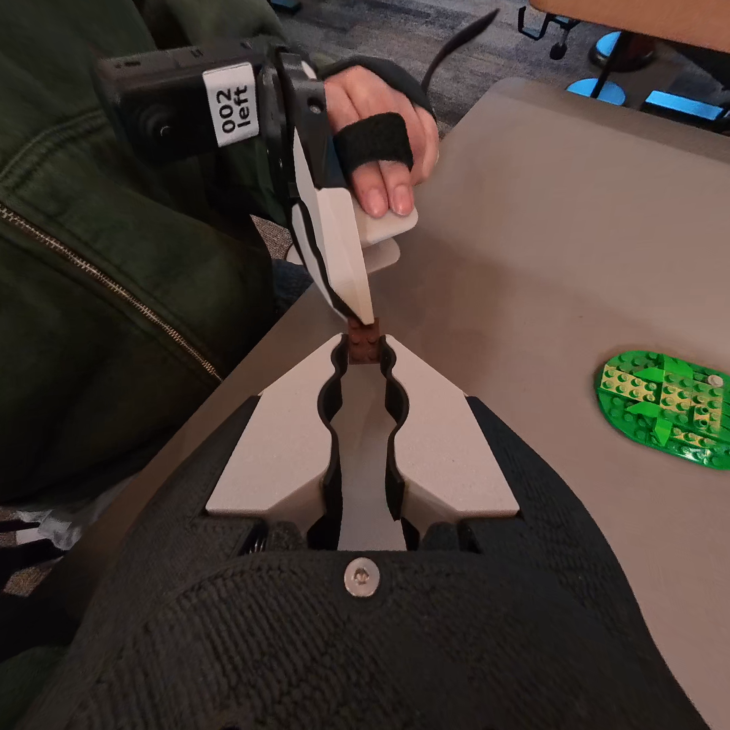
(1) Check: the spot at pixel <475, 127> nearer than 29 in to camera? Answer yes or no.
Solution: Yes
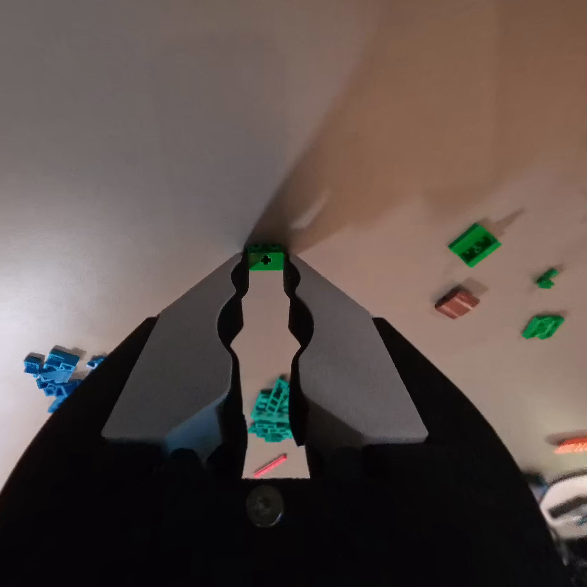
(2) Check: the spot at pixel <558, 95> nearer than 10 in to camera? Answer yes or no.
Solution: Yes
